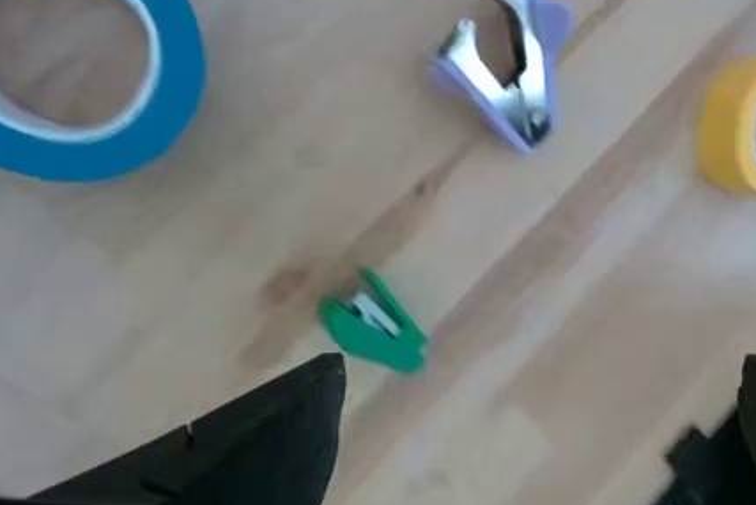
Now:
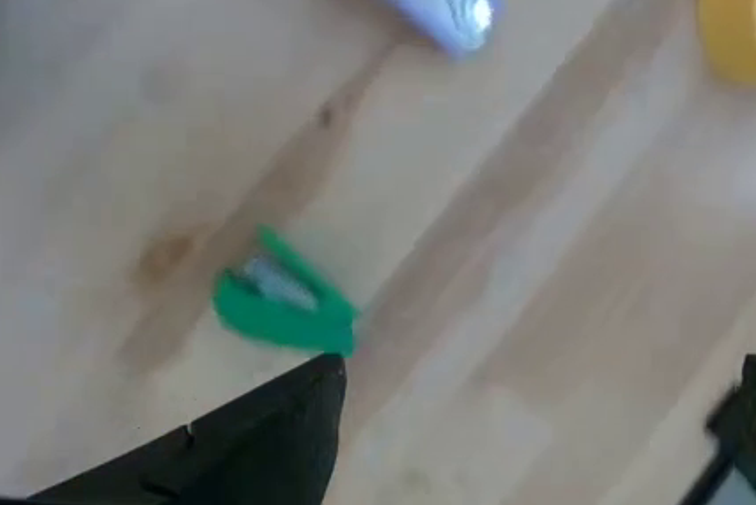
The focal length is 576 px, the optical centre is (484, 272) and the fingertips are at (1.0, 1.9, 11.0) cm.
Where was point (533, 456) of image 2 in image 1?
[531, 470]
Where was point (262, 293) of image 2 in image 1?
[361, 318]
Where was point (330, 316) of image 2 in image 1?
[406, 340]
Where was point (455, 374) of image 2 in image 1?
[482, 396]
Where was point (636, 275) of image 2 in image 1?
[627, 328]
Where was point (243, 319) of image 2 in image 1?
[344, 337]
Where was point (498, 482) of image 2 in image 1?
[500, 490]
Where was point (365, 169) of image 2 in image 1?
[442, 230]
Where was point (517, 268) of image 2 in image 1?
[540, 316]
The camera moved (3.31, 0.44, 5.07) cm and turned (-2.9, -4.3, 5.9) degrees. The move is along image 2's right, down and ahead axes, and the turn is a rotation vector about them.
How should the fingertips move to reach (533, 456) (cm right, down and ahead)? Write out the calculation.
Match in image 1: (531, 470)
Lens distortion: small
Without the rotation = (531, 470) rotated by (2.9, 4.3, -5.9) degrees = (592, 432)
Parallax in x = 592 - 533 = 59 px
Pixels from centre = 592 - 484 = 108 px
Depth = (focal length * move right - pixels from centre * move ahead) / parallax = (576 * 3.31 - 108 * 5.07) / 59 = (1906.56 - 547.56) / 59 = 1359 / 59 = 23.0 cm
Right of the camera = (x - centre x) * depth / focal length = (533 - 484) * 23.0 / 576 = 2.0 cm
Down from the camera = (y - centre y) * depth / focal length = (456 - 272) * 23.0 / 576 = 7.3 cm
Offset = (right, down, depth) - fingertips = (2.0, 7.3, 23.0) - (1.0, 1.9, 11.0) = (1.0, 5.4, 12.0) cm
If I closed now, would that point be between the fingertips? no
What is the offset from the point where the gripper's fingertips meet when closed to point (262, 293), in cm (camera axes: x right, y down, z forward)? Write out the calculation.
Match in image 1: (361, 318)
Lens distortion: small
Without the rotation = (361, 318) rotated by (2.9, 4.3, -5.9) degrees = (410, 298)
Parallax in x = 410 - 262 = 148 px
Pixels from centre = 410 - 484 = -74 px
Depth = (focal length * move right - pixels from centre * move ahead) / parallax = (576 * 3.31 - (-74) * 5.07) / 148 = (1906.56 - (-375.18)) / 148 = 2281.74 / 148 = 15.4 cm
Right of the camera = (x - centre x) * depth / focal length = (262 - 484) * 15.4 / 576 = -5.9 cm
Down from the camera = (y - centre y) * depth / focal length = (293 - 272) * 15.4 / 576 = 0.6 cm
Offset = (right, down, depth) - fingertips = (-5.9, 0.6, 15.4) - (1.0, 1.9, 11.0) = (-6.9, -1.3, 4.4) cm
If I closed now, would that point be between the fingertips? no
